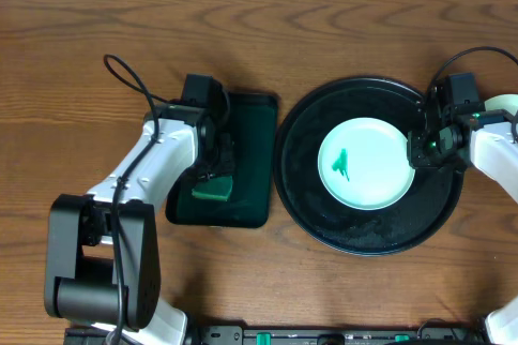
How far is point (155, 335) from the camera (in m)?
0.590
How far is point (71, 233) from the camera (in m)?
0.449
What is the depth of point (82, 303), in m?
0.453
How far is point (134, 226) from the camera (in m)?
0.445
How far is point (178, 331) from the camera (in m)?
0.664
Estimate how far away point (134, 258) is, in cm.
44.7
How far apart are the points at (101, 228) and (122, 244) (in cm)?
5.2
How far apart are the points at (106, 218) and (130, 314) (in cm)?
9.5
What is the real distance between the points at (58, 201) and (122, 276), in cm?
9.3
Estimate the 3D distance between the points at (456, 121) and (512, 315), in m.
0.262
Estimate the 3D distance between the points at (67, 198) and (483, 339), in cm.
58.1
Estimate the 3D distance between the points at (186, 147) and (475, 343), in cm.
49.3
